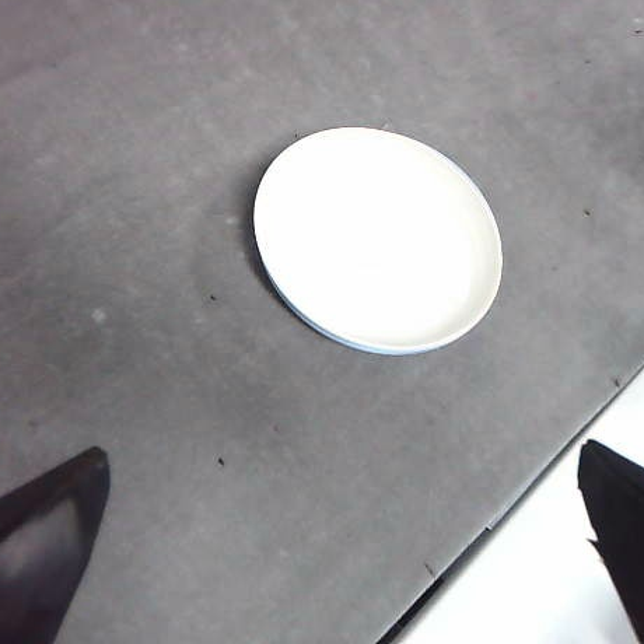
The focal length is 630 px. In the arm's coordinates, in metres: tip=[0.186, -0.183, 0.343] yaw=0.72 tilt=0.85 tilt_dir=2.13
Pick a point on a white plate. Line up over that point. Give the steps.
White plate: at (378, 237)
Going straight down, the gripper lands at: (263, 587)
Gap right in the picture ≈ 0.079 m
Gap up in the picture ≈ 0.260 m
Picture right, in the arm's axes = (cos(yaw), sin(yaw)) = (cos(0.72), sin(0.72)) = (0.752, 0.659)
Picture up, in the arm's axes = (-sin(yaw), cos(yaw)) = (-0.659, 0.752)
Move = gap right × picture right + gap up × picture up = 0.079 × (0.752, 0.659) + 0.260 × (-0.659, 0.752) = (-0.112, 0.248) m
Goal = tip + move = (0.186, -0.183) + (-0.112, 0.248) = (0.074, 0.065) m
Length of the move = √((-0.112)² + 0.248²) = 0.272 m
Already lined up (within 0.02 m)? 0.272 ≥ 0.02, so no
